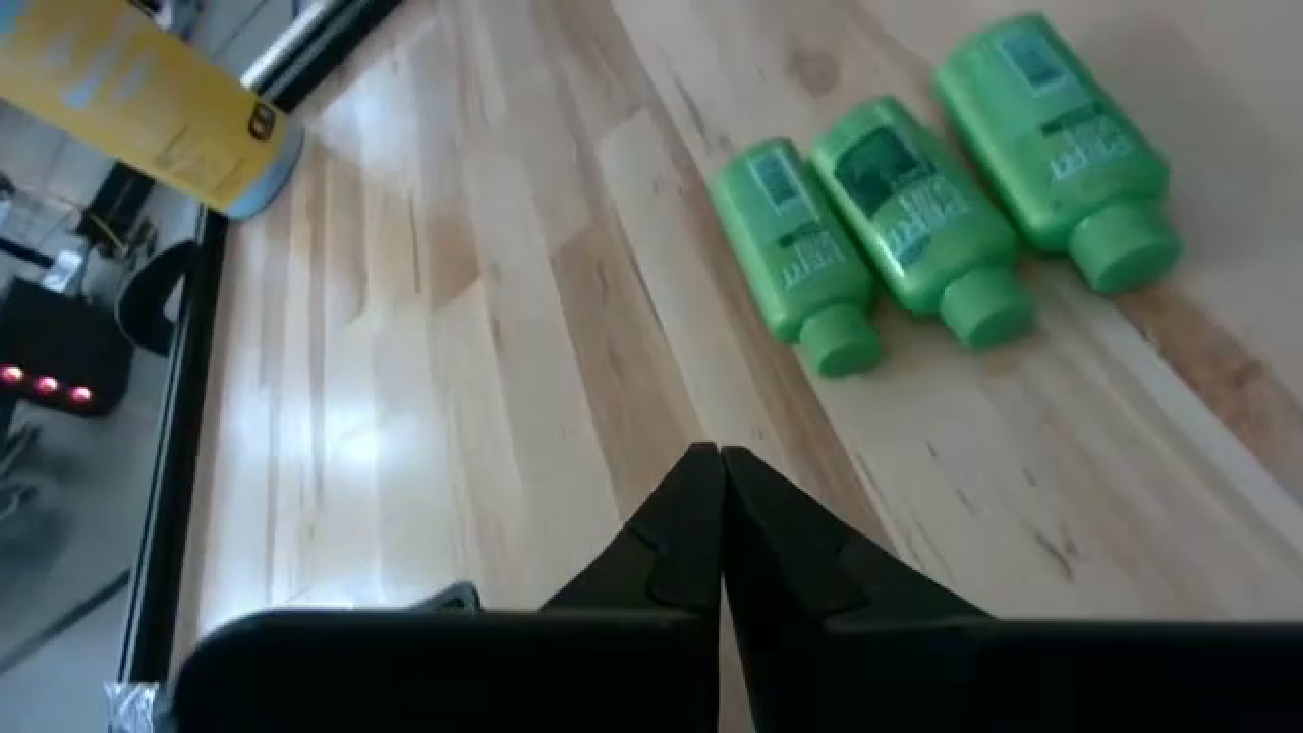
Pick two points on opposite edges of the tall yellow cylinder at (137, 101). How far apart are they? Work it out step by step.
Physical span ≈ 10.0 cm
Edge pixels: (110, 153), (171, 38)
Apparent span = √((171 - 110)² + (153 - 38)²) = 130 px
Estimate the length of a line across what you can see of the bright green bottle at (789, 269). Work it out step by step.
Physical span ≈ 3.6 cm
Edge pixels: (752, 292), (844, 236)
Apparent span = √((844 - 752)² + (292 - 236)²) = 108 px
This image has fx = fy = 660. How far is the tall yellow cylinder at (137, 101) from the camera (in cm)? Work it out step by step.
Distance = focal length · physical span / apparent span = 660 · 10.0 / 130 = 50.8 cm
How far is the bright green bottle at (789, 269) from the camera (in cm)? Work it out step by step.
Distance = focal length · physical span / apparent span = 660 · 3.6 / 108 = 22.0 cm
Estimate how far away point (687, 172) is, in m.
0.30
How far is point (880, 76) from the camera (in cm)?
26.4
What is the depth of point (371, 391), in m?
0.38
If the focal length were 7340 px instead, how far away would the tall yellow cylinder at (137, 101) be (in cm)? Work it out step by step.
Distance = focal length · physical span / apparent span = 7340 · 10.0 / 130 = 564.6 cm
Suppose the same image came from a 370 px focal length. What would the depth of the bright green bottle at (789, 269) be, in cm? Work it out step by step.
Distance = focal length · physical span / apparent span = 370 · 3.6 / 108 = 12.3 cm
